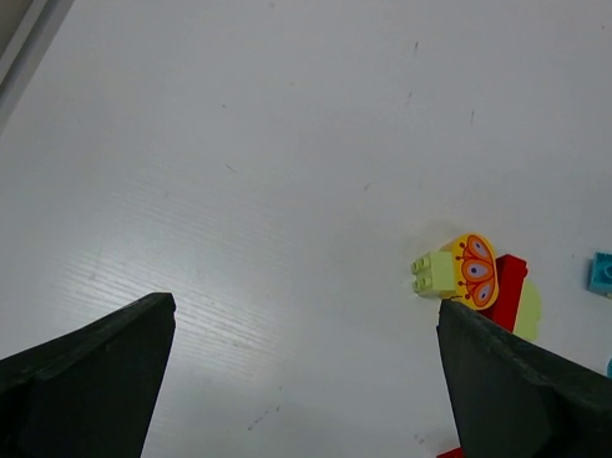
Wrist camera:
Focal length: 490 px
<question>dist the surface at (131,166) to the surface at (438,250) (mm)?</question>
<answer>264 millimetres.</answer>
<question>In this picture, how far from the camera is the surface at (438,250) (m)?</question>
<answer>0.420 metres.</answer>
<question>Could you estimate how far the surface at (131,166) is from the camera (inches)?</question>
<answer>15.6 inches.</answer>
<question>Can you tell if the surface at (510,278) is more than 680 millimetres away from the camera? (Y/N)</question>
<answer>N.</answer>
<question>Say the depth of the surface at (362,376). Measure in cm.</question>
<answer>38.2 centimetres.</answer>
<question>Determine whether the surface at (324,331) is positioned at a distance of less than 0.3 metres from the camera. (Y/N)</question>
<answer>N.</answer>
